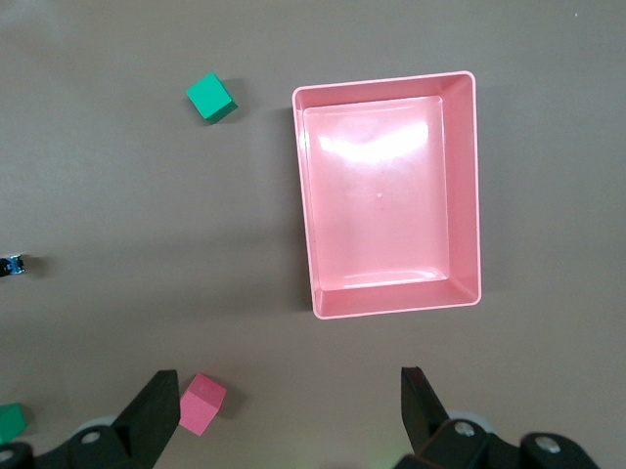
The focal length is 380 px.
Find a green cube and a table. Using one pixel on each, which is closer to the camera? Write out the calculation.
Green cube: pixel (210, 97), depth ≈ 54.0 cm
Table: pixel (289, 391), depth ≈ 66.7 cm
Comparison: 54.0 < 66.7
Closer to the camera: green cube
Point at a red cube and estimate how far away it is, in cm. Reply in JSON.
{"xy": [201, 404], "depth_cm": 60.9}
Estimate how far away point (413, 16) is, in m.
0.56
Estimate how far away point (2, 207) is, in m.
0.61
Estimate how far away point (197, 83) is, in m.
0.54
